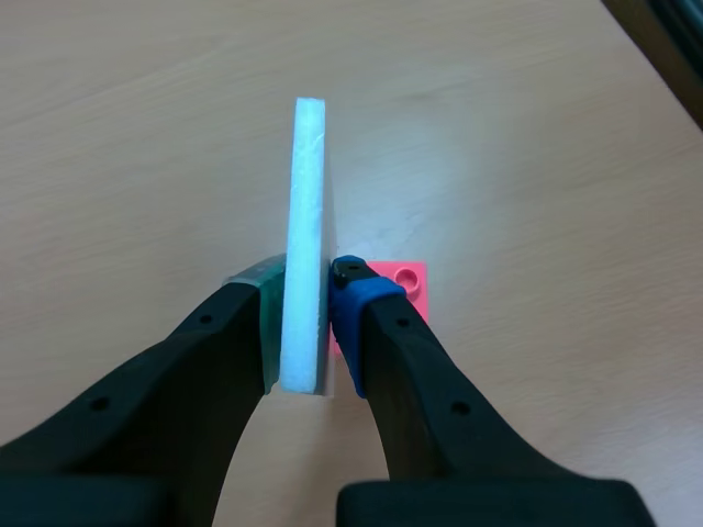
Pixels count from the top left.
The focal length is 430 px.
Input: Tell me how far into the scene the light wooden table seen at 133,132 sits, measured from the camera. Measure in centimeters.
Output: 24 cm
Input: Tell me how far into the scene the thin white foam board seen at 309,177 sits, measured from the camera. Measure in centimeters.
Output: 9 cm
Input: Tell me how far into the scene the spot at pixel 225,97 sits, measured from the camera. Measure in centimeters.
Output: 24 cm
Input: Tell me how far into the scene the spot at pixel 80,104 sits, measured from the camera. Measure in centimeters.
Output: 25 cm
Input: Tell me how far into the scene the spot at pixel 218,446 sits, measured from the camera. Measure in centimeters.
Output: 8 cm
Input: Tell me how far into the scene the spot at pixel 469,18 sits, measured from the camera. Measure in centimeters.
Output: 26 cm
